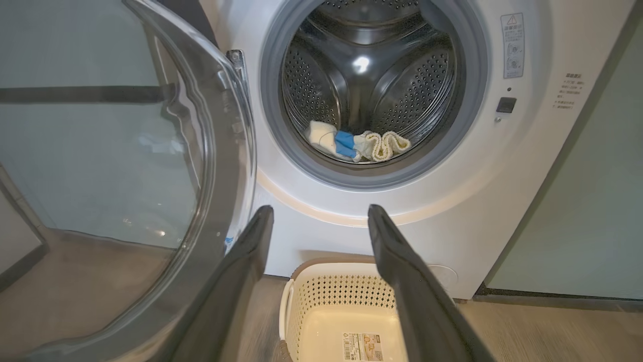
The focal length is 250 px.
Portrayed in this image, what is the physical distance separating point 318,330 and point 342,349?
64 mm

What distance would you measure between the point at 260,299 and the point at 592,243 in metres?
0.702

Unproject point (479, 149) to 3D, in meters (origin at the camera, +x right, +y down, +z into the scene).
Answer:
(0.247, -0.042, 0.377)

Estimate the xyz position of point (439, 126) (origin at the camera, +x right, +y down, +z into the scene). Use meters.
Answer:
(0.195, -0.081, 0.402)

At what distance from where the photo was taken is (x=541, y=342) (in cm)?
50.8

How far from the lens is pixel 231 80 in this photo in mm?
221

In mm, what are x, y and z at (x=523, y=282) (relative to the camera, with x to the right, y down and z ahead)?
(431, 225, 507)

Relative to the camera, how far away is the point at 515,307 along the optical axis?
22.71 inches

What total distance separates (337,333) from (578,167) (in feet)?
1.741

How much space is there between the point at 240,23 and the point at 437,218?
444mm

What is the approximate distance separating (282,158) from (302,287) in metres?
0.279

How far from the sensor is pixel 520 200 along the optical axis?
397mm

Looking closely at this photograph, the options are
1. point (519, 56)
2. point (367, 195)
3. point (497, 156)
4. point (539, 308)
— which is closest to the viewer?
point (519, 56)

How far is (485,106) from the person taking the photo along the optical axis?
34.3cm

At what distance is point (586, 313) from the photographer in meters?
0.558

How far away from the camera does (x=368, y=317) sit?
55.5cm

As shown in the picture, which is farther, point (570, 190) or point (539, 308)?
point (539, 308)

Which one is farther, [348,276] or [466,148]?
[348,276]

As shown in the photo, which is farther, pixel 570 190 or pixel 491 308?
pixel 491 308

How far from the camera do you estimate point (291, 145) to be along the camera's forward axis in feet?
1.399

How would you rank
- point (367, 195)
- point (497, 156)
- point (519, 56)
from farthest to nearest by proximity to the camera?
point (367, 195) → point (497, 156) → point (519, 56)

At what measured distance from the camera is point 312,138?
48.4cm

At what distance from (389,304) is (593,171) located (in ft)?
1.462
